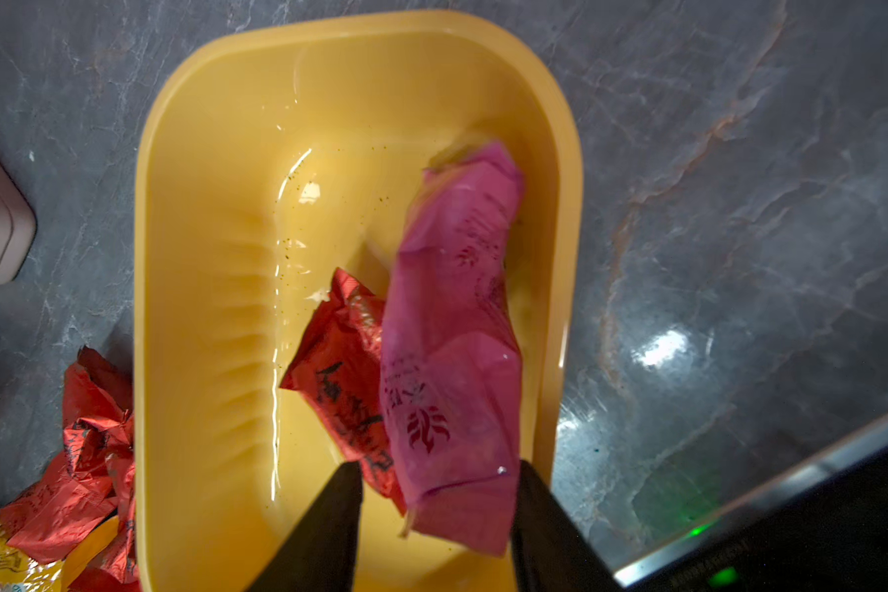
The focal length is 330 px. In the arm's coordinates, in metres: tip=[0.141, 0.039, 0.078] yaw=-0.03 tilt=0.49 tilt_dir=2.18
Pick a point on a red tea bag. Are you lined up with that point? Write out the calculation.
Red tea bag: pixel (334, 367)
Where the gripper would land: (431, 484)
Gap right in the picture ≈ -0.051 m
Gap up in the picture ≈ 0.020 m
Picture right, in the arm's axes = (cos(yaw), sin(yaw)) = (cos(-0.03), sin(-0.03)) = (1.000, -0.030)
Picture up, in the arm's axes = (-sin(yaw), cos(yaw)) = (0.030, 1.000)
Move = gap right × picture right + gap up × picture up = -0.051 × (1.000, -0.030) + 0.020 × (0.030, 1.000) = (-0.050, 0.022) m
Target = tip + move = (0.141, 0.039) + (-0.050, 0.022) = (0.091, 0.061) m
Length of the move = √((-0.050)² + 0.022²) = 0.055 m
Lined up (within 0.02 m)? 0.055 ≥ 0.02, so no
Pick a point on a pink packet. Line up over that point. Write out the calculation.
Pink packet: pixel (457, 239)
Where the gripper would land: (431, 484)
Gap right in the picture ≈ 0.000 m
Gap up in the picture ≈ 0.067 m
Picture right, in the arm's axes = (cos(yaw), sin(yaw)) = (cos(-0.03), sin(-0.03)) = (1.000, -0.030)
Picture up, in the arm's axes = (-sin(yaw), cos(yaw)) = (0.030, 1.000)
Move = gap right × picture right + gap up × picture up = 0.000 × (1.000, -0.030) + 0.067 × (0.030, 1.000) = (0.002, 0.067) m
Target = tip + move = (0.141, 0.039) + (0.002, 0.067) = (0.143, 0.106) m
Length of the move = √(0.002² + 0.067²) = 0.067 m
Lined up before the move (within 0.02 m)? 0.067 ≥ 0.02, so no
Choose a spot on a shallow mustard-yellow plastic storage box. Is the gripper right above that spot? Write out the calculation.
Shallow mustard-yellow plastic storage box: pixel (301, 120)
Where the gripper would land: (431, 484)
Gap right in the picture ≈ -0.086 m
Gap up in the picture ≈ 0.124 m
Picture right, in the arm's axes = (cos(yaw), sin(yaw)) = (cos(-0.03), sin(-0.03)) = (1.000, -0.030)
Picture up, in the arm's axes = (-sin(yaw), cos(yaw)) = (0.030, 1.000)
Move = gap right × picture right + gap up × picture up = -0.086 × (1.000, -0.030) + 0.124 × (0.030, 1.000) = (-0.082, 0.127) m
Target = tip + move = (0.141, 0.039) + (-0.082, 0.127) = (0.059, 0.166) m
Length of the move = √((-0.082)² + 0.127²) = 0.151 m
Lined up (within 0.02 m)? 0.151 ≥ 0.02, so no
